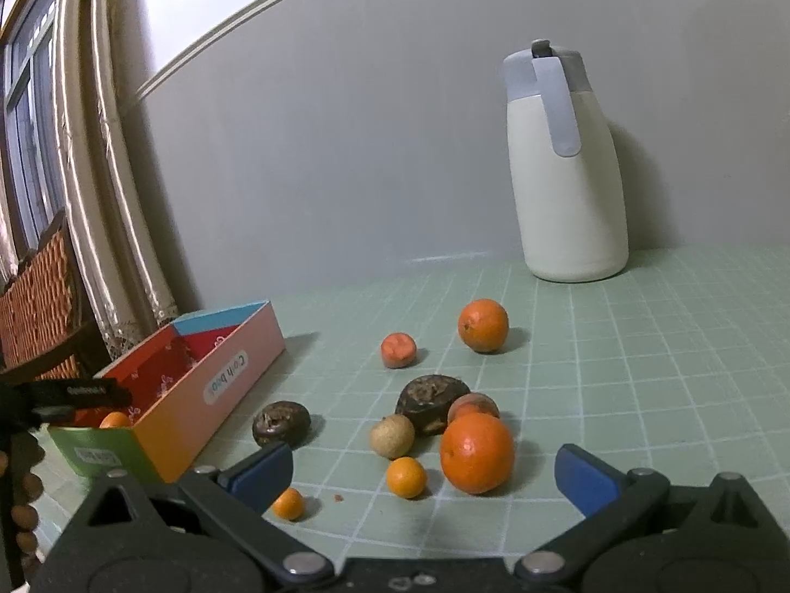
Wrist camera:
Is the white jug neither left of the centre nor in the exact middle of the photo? Yes
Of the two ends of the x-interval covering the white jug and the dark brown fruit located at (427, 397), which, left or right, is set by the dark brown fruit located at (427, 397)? Left
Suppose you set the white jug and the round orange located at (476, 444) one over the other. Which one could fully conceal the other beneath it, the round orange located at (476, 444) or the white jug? The white jug
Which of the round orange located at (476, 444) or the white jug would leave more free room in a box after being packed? The round orange
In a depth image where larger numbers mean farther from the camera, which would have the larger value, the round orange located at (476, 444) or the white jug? The white jug
